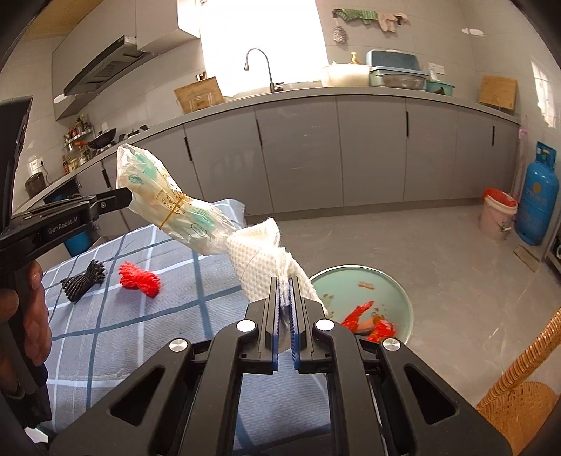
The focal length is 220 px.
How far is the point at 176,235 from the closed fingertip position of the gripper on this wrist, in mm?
135

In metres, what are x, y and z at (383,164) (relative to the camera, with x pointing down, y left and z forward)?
(-0.379, -0.584, 1.099)

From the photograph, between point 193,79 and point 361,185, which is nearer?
point 361,185

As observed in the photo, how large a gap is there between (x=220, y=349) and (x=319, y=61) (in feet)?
5.796

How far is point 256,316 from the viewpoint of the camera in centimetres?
8.5

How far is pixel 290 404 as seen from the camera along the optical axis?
148 millimetres

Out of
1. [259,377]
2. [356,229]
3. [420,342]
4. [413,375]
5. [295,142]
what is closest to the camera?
[413,375]

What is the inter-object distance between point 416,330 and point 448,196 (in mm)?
1044

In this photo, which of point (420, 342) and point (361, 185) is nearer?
point (420, 342)

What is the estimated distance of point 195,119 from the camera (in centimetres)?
102.5

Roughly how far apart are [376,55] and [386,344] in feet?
5.418

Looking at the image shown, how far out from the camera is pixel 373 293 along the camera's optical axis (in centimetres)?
41.3

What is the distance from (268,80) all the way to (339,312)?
153.2 centimetres

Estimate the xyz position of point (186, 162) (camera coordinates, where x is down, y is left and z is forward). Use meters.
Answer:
(-0.411, 0.568, 1.169)

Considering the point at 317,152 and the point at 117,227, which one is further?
the point at 117,227

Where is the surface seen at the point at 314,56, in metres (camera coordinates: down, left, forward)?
(-1.288, -0.248, 1.205)

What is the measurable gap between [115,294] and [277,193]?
1.053 meters

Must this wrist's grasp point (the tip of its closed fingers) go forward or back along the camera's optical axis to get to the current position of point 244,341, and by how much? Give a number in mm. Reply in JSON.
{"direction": "back", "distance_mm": 59}

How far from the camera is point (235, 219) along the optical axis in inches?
19.17

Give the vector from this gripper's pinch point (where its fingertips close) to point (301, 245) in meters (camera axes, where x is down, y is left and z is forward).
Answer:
(0.042, -0.109, 1.035)

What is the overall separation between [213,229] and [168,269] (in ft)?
0.672

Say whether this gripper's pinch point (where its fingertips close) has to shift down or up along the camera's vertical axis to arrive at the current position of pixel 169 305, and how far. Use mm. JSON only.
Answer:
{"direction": "down", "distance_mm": 73}

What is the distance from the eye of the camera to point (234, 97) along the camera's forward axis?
141.5cm

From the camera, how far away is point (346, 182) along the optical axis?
1187 mm

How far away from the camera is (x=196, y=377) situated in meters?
0.060

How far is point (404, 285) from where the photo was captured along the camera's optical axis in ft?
2.641

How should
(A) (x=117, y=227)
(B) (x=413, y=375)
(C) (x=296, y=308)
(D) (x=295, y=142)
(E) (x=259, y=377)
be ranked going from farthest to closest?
(A) (x=117, y=227) → (D) (x=295, y=142) → (E) (x=259, y=377) → (C) (x=296, y=308) → (B) (x=413, y=375)
